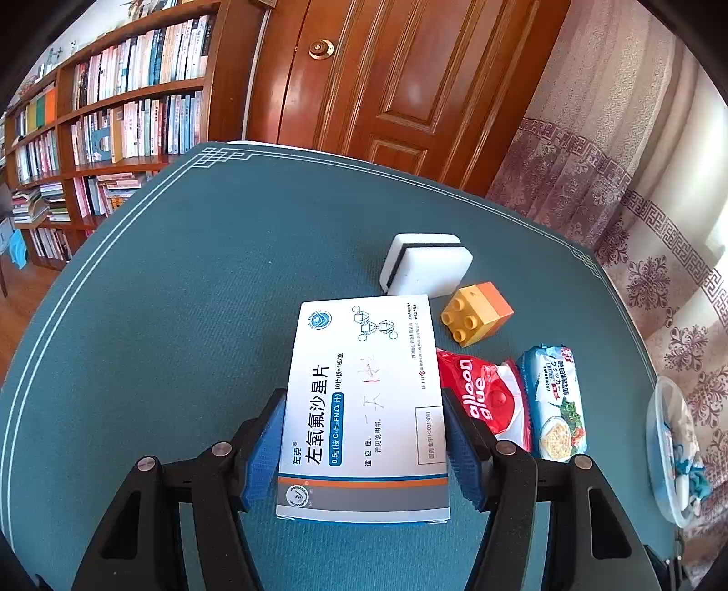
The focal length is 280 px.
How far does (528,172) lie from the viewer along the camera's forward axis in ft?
1.750

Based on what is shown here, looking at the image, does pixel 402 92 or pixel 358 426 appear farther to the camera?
pixel 402 92

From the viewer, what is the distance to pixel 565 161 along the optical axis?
1.339 ft

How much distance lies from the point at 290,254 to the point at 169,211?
0.145m

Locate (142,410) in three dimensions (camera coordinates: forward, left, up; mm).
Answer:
(112, 124, -50)

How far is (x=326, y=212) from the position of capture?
0.259m

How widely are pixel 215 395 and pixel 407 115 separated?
88.6 centimetres

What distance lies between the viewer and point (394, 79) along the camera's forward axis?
0.593 meters

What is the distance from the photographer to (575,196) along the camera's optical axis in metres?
0.419

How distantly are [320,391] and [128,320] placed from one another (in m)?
0.148

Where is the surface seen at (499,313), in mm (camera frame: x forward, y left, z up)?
(184, -95, 4)

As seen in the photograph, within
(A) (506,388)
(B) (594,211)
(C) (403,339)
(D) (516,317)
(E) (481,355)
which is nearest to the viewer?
(C) (403,339)

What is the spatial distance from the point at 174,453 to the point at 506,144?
1.050 m

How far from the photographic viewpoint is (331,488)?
0.281 feet

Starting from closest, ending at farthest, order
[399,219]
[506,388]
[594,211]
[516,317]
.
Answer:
1. [506,388]
2. [516,317]
3. [399,219]
4. [594,211]

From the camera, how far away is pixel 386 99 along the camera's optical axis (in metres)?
0.646

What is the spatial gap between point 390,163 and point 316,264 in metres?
0.759

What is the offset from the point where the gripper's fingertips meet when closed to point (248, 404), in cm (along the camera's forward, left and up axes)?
(0.5, 6.3, -1.1)

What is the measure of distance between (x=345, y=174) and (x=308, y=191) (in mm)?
76

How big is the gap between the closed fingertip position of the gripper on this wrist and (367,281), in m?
0.106

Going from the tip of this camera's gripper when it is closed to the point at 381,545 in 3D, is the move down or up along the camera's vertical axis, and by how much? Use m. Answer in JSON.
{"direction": "down", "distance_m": 0.077}

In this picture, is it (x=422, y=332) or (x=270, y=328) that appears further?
(x=270, y=328)

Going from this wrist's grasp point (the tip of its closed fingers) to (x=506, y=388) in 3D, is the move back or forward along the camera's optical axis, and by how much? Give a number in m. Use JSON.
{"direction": "forward", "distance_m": 0.023}

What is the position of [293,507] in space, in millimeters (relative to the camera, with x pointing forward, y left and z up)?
(82, 26, -68)

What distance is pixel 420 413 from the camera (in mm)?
100

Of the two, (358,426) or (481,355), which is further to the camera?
(481,355)

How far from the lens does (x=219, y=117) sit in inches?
21.18
